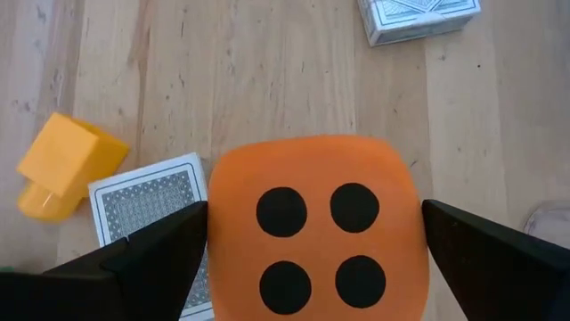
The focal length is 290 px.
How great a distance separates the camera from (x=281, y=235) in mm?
100

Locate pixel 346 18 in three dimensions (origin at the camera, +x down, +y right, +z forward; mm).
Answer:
(-98, 41, 195)

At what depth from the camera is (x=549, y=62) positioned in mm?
189

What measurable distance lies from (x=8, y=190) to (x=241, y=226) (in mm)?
180

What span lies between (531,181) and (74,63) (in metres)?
0.31

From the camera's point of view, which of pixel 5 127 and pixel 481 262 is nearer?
pixel 481 262

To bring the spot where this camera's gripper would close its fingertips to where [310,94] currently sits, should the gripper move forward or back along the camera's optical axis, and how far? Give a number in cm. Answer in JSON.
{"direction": "forward", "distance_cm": 7.8}

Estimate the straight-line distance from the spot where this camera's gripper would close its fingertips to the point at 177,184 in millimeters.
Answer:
90

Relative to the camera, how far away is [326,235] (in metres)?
0.10

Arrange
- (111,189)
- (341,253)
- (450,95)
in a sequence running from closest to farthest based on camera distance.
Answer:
(341,253) → (111,189) → (450,95)

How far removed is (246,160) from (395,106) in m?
0.12

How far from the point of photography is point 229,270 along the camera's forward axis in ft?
0.33

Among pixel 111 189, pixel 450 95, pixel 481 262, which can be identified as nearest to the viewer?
pixel 481 262

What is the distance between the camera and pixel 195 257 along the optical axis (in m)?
0.09

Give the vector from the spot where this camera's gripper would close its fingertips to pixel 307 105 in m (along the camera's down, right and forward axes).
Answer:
(-0.055, 0.003, 0.077)

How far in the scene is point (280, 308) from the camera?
97 mm

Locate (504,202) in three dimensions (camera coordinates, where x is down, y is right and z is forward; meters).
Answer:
(0.025, 0.136, 0.177)

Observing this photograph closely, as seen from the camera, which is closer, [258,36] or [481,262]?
[481,262]

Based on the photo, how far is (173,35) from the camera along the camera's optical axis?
0.19 meters

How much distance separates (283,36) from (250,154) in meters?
0.12

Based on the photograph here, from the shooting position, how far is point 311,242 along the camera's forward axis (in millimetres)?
100

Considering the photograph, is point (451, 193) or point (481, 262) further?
point (451, 193)

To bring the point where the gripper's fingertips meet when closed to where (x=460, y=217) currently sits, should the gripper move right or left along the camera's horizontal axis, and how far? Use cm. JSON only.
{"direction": "right", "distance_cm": 4.2}

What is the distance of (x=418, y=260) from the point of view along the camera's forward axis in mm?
99

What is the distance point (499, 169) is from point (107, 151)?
23.9 centimetres

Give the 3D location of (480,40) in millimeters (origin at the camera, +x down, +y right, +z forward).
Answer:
(-82, 131, 191)

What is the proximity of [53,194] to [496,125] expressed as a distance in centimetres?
26.5
